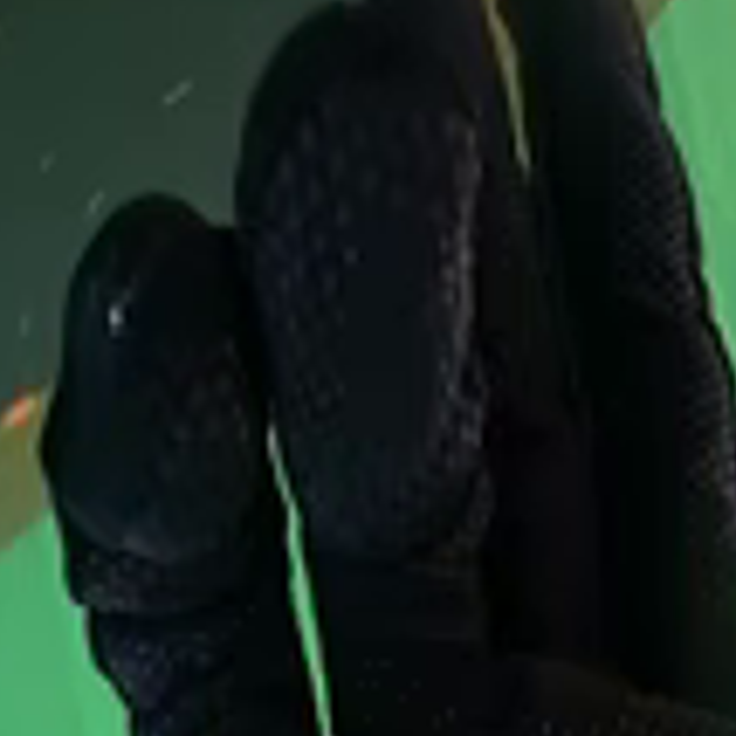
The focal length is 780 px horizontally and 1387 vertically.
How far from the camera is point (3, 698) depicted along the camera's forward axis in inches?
30.61

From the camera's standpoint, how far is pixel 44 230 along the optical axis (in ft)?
0.749

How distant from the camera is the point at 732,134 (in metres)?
1.031

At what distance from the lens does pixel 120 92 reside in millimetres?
204

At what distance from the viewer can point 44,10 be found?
170 mm

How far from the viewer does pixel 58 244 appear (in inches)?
9.39
